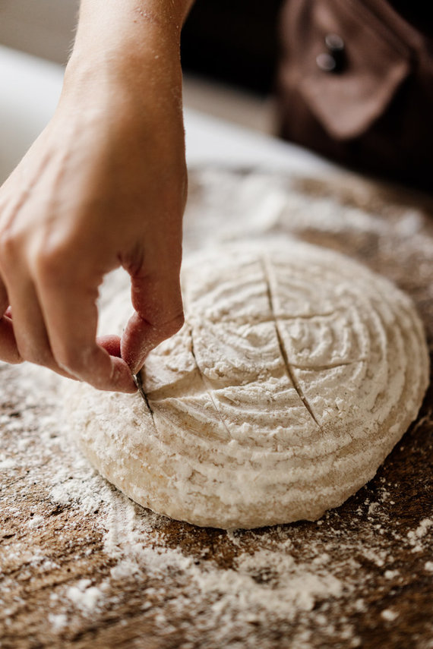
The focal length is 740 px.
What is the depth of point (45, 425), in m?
0.427
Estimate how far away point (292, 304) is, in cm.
44.7
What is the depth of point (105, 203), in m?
0.307
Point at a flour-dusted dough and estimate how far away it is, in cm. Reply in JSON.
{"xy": [262, 389], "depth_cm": 39.7}
